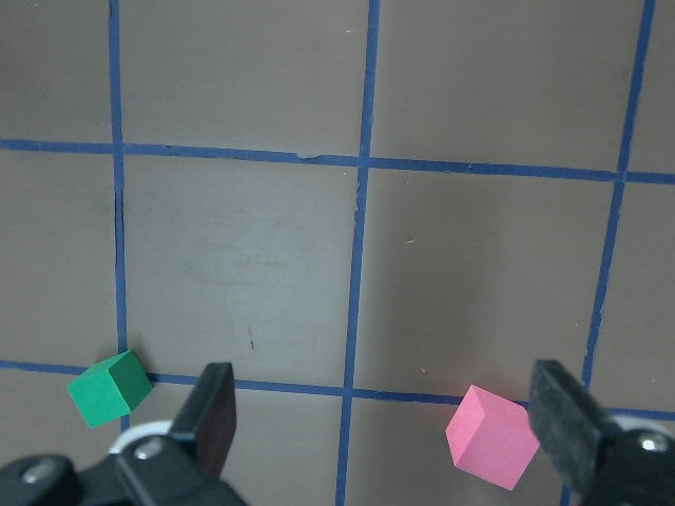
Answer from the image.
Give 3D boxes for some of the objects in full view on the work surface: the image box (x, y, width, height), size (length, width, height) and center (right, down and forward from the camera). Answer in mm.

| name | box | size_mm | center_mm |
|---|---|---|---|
| green cube | [66, 350, 86, 78] | [54, 54, 50] | [-225, 132, 500] |

